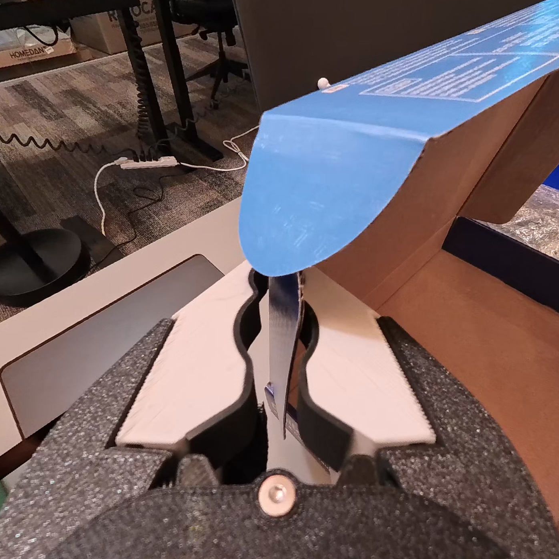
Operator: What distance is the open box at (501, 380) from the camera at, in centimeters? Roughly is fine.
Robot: 32
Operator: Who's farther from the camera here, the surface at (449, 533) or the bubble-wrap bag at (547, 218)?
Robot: bubble-wrap bag at (547, 218)
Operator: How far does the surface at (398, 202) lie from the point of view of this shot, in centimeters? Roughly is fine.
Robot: 22
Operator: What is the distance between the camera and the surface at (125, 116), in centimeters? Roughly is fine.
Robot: 230
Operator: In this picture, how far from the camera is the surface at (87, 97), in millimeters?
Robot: 2510
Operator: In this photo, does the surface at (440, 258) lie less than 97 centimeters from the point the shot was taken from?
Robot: Yep
